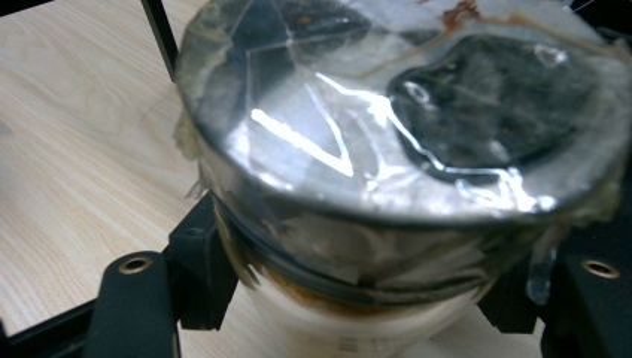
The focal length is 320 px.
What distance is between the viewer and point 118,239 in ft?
0.56

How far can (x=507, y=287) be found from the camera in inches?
2.78

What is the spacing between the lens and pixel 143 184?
194 mm

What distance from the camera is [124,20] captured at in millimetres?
320

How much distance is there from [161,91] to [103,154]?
2.67 inches

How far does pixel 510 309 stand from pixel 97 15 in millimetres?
415

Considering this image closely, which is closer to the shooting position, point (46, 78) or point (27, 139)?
point (27, 139)

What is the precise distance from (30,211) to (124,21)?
0.22m

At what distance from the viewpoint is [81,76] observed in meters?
0.26

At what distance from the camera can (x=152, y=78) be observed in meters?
0.26

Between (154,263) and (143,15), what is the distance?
347mm

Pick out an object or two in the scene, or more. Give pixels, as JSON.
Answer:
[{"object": "jar", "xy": [351, 328]}]

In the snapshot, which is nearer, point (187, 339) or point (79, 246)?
point (187, 339)

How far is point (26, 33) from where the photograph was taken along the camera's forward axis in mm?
302

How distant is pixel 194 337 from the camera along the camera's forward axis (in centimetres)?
13.9

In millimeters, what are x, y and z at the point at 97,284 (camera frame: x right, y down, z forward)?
(-106, 51, 157)

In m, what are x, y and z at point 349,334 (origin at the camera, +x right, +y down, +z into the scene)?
(0.008, 0.034, 0.070)
